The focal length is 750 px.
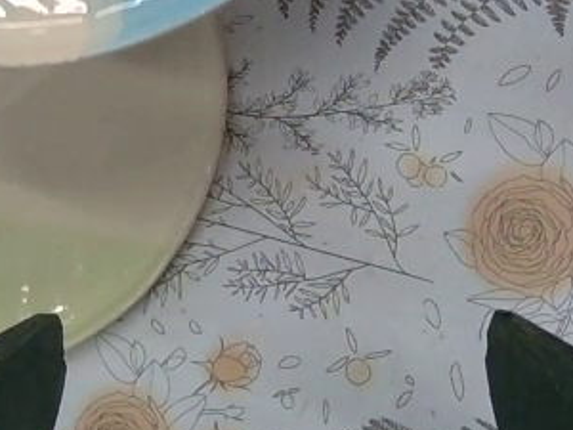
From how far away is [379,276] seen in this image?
272 mm

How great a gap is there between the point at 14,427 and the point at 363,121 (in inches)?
7.60

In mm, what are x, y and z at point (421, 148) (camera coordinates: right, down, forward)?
(49, -24, 276)

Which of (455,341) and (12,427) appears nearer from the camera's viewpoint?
(12,427)

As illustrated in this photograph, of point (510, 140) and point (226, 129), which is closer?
point (510, 140)

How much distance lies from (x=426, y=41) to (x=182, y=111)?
0.100 m

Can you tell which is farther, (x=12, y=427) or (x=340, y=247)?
(x=340, y=247)

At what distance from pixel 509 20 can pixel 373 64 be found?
0.169 ft

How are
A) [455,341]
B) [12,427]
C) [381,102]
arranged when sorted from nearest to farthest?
[12,427] → [455,341] → [381,102]

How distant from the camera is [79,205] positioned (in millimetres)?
308

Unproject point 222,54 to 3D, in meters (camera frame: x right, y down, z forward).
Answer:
(-0.026, -0.064, 0.303)

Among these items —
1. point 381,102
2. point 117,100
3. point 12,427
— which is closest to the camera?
point 12,427

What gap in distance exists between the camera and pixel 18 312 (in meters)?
0.306

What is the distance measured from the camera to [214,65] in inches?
11.93

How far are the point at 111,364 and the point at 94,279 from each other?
0.112 ft

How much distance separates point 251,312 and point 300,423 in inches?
1.76

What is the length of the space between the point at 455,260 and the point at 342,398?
0.064 meters

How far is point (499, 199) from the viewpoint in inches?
10.48

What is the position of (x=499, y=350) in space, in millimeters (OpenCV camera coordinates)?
(40, 26, 141)

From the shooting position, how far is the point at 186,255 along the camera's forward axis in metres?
0.294

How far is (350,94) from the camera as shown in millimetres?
287

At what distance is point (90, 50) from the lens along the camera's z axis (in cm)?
17.7

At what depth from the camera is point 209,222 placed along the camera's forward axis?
0.293 metres
